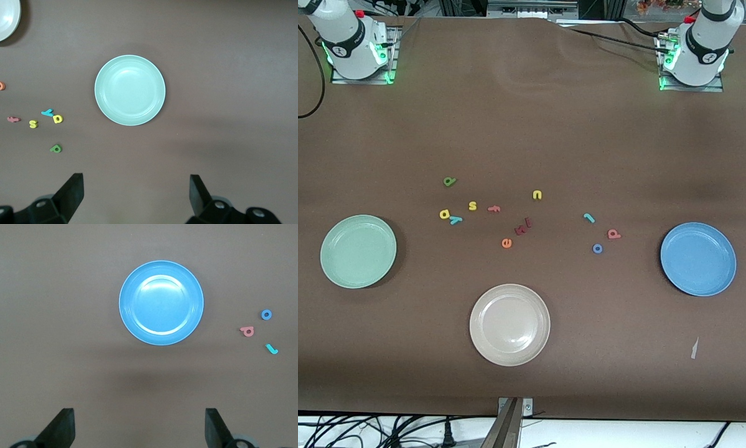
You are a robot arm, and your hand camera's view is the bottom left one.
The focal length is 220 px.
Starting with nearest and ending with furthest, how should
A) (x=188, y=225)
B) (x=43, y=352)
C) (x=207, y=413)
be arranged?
(x=207, y=413) < (x=188, y=225) < (x=43, y=352)

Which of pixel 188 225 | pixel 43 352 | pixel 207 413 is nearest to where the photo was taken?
pixel 207 413

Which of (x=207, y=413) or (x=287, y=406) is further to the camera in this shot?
(x=287, y=406)

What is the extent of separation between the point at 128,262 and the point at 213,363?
32.6cm

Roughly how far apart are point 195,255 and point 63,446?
1.593ft

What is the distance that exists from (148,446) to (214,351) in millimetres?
307

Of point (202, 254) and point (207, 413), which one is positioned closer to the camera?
point (207, 413)

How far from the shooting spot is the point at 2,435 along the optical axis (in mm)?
606

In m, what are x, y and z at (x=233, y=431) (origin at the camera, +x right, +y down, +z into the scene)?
(0.224, 0.252, 0.584)

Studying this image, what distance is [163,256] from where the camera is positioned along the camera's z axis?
51.9 centimetres

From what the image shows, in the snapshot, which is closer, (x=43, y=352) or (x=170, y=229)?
(x=170, y=229)

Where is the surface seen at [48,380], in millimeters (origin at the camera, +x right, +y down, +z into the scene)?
(-259, 113, 578)

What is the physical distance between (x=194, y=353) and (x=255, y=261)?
0.265m

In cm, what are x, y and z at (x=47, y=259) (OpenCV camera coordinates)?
(-24.3, -18.4, 52.8)

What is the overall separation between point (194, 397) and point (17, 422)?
1.552 ft

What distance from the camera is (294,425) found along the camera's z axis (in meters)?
0.577

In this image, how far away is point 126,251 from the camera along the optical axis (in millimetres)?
519

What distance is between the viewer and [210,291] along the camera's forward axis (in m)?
0.529

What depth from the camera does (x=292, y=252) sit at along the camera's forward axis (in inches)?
19.95

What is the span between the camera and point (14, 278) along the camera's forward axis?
21.21 inches

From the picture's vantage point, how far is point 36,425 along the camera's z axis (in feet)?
1.964

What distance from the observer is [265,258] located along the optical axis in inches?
20.14

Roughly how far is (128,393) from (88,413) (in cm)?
12.0
